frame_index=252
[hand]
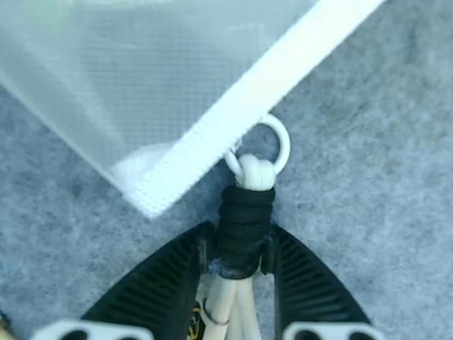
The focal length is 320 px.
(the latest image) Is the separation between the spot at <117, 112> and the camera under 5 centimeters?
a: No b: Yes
a
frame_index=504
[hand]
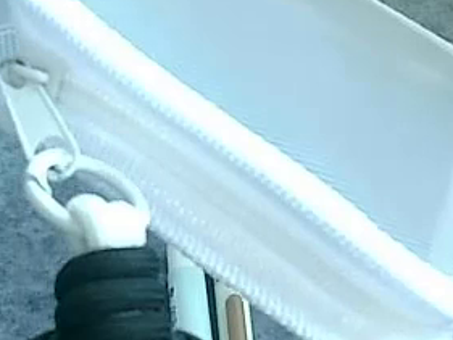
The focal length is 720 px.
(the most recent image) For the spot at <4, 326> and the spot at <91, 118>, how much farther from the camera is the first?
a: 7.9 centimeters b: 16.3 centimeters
a
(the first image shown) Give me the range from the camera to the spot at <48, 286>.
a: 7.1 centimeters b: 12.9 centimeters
b
